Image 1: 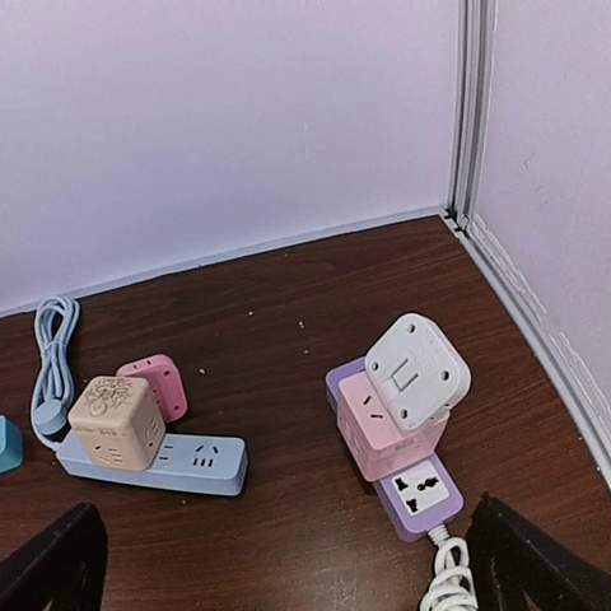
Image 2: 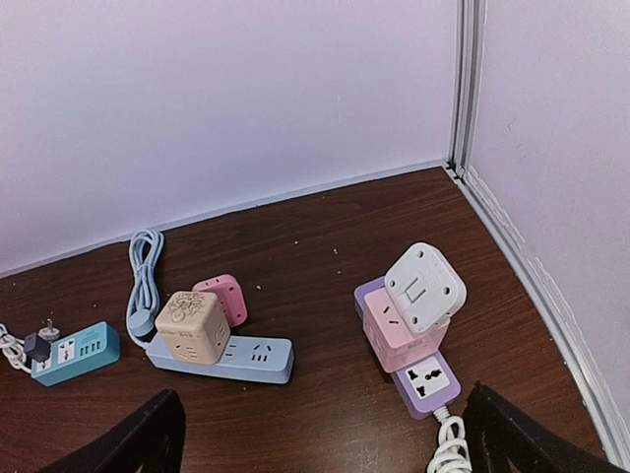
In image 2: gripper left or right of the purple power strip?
Left
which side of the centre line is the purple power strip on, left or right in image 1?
Right
